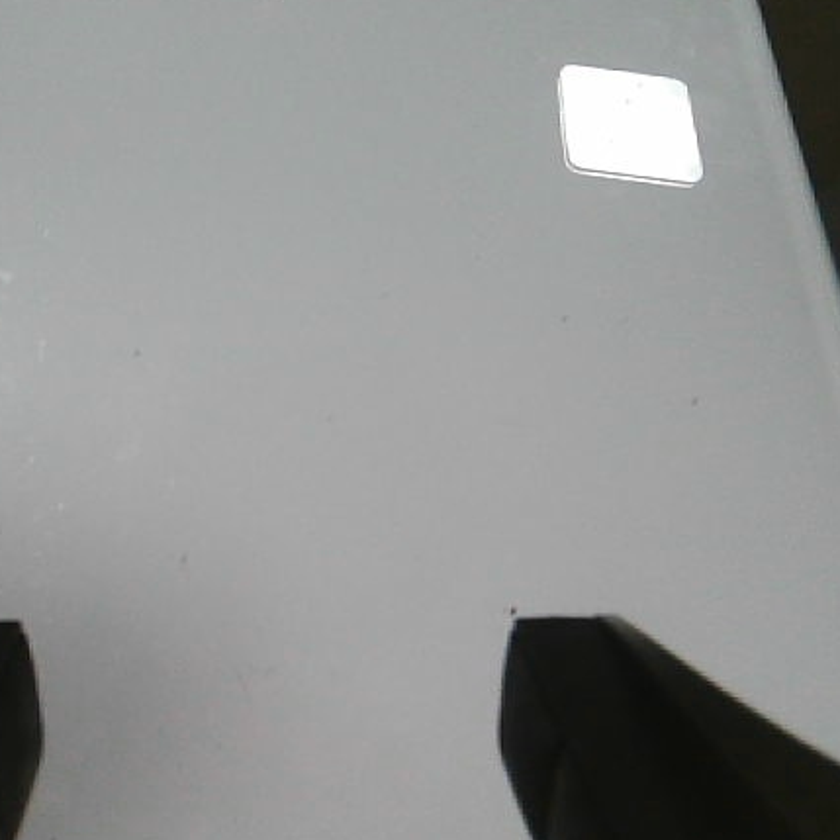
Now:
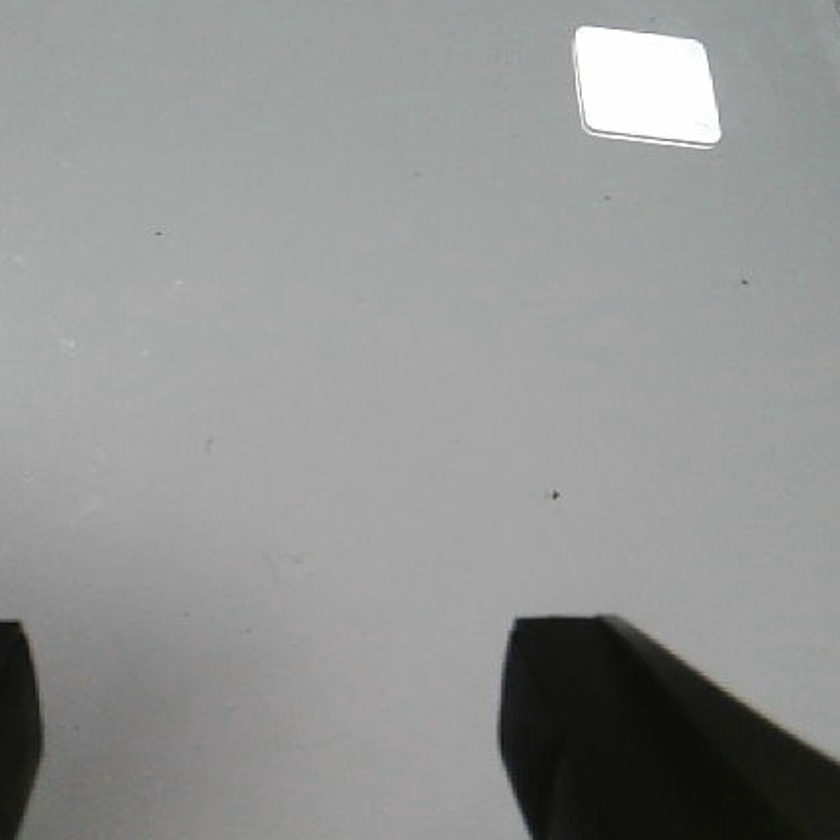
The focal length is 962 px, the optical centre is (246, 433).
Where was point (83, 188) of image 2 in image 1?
[62, 298]
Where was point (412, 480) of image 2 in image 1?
[374, 584]
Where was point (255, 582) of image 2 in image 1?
[225, 688]
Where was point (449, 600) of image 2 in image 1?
[409, 702]
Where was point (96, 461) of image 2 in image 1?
[75, 570]
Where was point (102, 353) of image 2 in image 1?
[80, 462]
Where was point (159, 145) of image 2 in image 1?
[135, 254]
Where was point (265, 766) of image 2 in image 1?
out of view
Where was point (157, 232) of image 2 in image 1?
[133, 340]
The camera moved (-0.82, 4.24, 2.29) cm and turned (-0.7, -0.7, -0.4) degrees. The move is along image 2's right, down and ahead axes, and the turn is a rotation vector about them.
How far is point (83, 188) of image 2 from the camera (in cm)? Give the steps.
In image 1: (62, 298)
Lens distortion: small
Corrected for the turn = (62, 298) rotated by (0.7, 0.7, 0.4) degrees = (75, 285)
Shift in y = 285 − 188 = 97 px
Pixels from centre = 285 − 433 = -148 px
Depth = (focal length × move down − pixels from centre × move ahead) ÷ shift = (962 × 4.24 − (-148) × 2.29) ÷ 97 = (4078.88 − (-338.92)) ÷ 97 = 4417.8 ÷ 97 = 45.5 cm
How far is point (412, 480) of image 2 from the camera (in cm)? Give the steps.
In image 1: (374, 584)
Lens distortion: small
Corrected for the turn = (374, 584) rotated by (0.7, 0.7, 0.4) degrees = (385, 573)
Shift in y = 573 − 480 = 93 px
Pixels from centre = 573 − 433 = 140 px
Depth = (focal length × move down − pixels from centre × move ahead) ÷ shift = (962 × 4.24 − 140 × 2.29) ÷ 93 = (4078.88 − 320.6) ÷ 93 = 3758.28 ÷ 93 = 40.4 cm
